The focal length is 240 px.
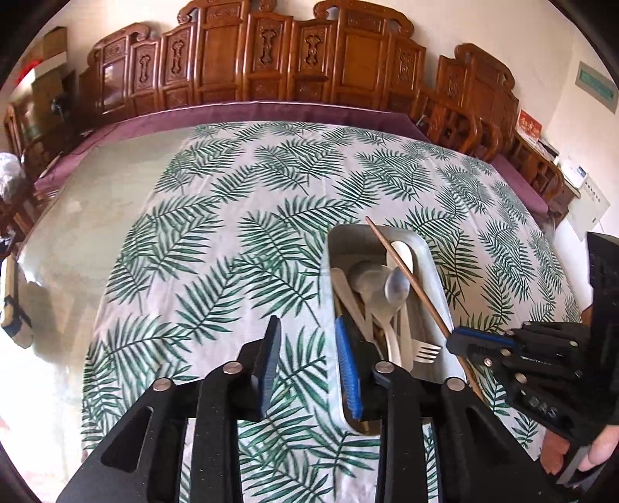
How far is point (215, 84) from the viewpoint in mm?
884

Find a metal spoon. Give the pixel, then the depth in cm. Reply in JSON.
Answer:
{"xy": [397, 288], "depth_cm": 24.5}

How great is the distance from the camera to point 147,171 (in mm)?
380

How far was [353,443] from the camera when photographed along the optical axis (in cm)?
17.4

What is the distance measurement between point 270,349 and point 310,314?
0.15m

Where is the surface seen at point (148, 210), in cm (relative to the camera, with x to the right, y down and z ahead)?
(-26.1, -8.6, 31.6)

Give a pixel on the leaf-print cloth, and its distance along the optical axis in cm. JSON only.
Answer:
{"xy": [231, 232], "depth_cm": 30.3}

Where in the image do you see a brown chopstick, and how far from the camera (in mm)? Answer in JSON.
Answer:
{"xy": [406, 271], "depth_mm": 242}

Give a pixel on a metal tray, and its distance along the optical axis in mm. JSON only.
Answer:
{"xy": [432, 272], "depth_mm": 237}

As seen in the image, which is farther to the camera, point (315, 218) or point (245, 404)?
point (315, 218)

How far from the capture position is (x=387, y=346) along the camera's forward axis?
0.23m

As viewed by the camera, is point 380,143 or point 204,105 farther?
point 204,105

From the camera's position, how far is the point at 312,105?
0.94m

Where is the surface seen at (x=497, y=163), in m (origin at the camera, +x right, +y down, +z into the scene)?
(1.033, -0.549, 0.916)

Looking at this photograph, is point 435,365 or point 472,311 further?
point 472,311

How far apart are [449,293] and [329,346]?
18.7cm

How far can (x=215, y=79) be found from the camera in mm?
864

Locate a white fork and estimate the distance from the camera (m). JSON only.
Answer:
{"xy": [426, 352], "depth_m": 0.214}

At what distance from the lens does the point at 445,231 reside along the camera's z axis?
13.95 inches

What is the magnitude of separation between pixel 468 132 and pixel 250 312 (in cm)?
94.6

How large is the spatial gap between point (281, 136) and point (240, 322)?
429 mm

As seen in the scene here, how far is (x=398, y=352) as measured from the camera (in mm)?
218
